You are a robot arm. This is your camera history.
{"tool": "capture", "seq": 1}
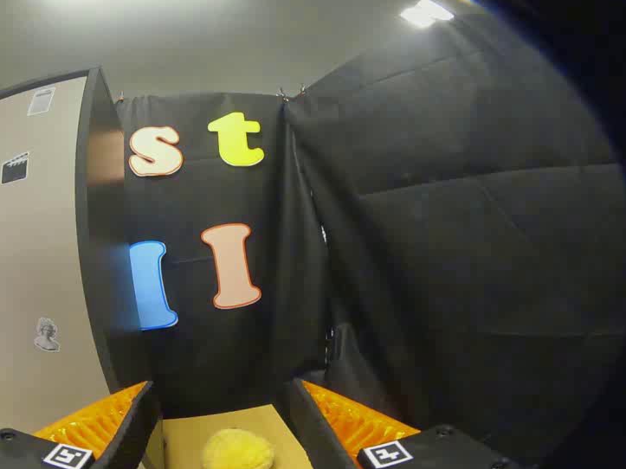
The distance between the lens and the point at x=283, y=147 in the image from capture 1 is 108 cm.
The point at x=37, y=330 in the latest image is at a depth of 19 cm.
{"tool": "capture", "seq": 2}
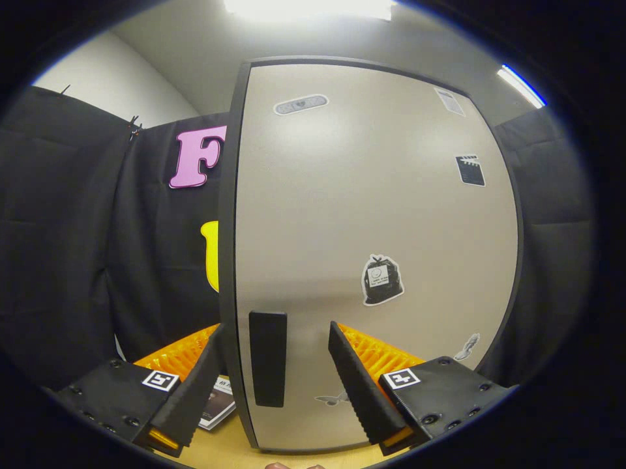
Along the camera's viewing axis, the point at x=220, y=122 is 86 cm out.
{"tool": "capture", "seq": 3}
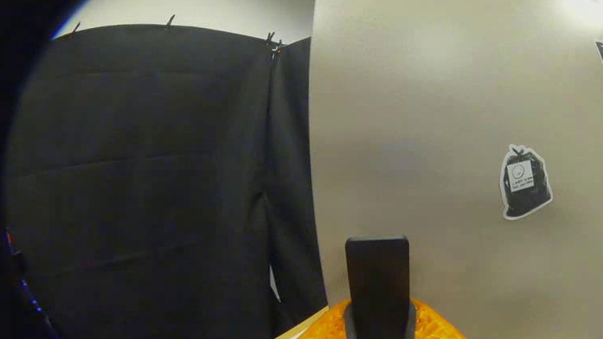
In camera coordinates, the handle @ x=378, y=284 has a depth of 12 cm.
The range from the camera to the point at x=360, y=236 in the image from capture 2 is 19 cm.
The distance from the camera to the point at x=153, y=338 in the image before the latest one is 69 cm.
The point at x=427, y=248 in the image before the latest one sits 19 cm from the camera.
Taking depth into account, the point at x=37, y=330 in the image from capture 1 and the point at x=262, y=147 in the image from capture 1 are 104 cm apart.
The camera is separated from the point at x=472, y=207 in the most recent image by 13 cm.
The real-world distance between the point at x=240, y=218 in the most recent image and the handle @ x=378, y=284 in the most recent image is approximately 111 cm.
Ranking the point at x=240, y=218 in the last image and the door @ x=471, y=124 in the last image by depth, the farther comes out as the point at x=240, y=218 in the last image.
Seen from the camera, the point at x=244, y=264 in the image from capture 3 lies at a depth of 114 cm.
